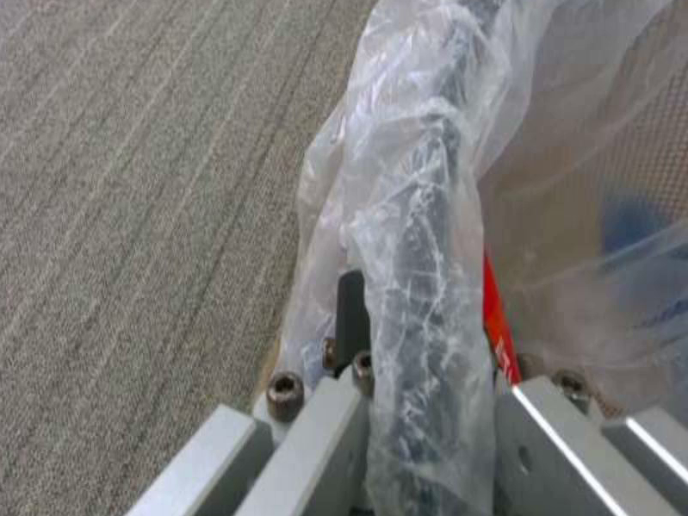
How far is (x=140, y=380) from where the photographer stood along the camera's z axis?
1.529ft

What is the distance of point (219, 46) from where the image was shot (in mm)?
670

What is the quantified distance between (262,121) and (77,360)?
331 millimetres

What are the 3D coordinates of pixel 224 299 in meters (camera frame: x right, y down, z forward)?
(-0.143, 0.037, 0.510)

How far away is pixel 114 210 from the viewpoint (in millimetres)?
543

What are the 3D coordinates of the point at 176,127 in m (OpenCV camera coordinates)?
(-0.236, -0.138, 0.602)

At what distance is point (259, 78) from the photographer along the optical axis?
25.70 inches

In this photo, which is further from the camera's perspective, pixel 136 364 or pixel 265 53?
pixel 265 53

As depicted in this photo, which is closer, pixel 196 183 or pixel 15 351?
pixel 15 351

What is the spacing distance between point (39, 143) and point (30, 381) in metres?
0.253

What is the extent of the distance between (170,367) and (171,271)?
9.2 centimetres

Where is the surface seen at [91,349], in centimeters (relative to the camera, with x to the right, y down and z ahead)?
(-28.1, 7.7, 47.4)

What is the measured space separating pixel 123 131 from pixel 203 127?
107mm

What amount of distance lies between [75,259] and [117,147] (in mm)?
133

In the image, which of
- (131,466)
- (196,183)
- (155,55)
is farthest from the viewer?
(155,55)

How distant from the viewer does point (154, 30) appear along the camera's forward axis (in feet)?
2.203

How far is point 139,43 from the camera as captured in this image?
0.659 meters

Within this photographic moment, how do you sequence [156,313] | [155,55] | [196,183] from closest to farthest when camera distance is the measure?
1. [156,313]
2. [196,183]
3. [155,55]

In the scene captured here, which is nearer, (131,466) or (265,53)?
(131,466)

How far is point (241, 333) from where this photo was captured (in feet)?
1.624

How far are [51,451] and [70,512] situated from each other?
5.3cm

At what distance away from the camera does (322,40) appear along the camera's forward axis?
2.296 feet

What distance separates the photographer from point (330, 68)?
2.218ft
